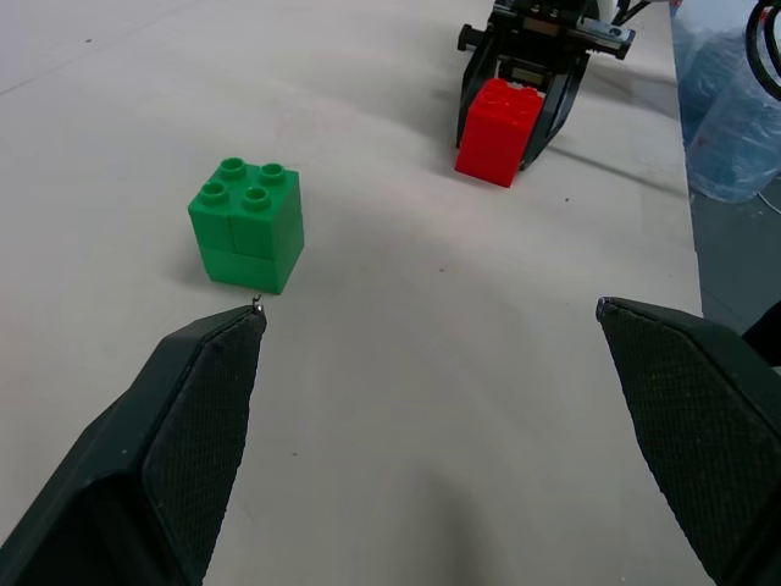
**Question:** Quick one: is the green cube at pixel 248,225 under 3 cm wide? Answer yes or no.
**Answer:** No

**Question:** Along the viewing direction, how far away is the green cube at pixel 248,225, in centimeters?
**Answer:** 16 cm

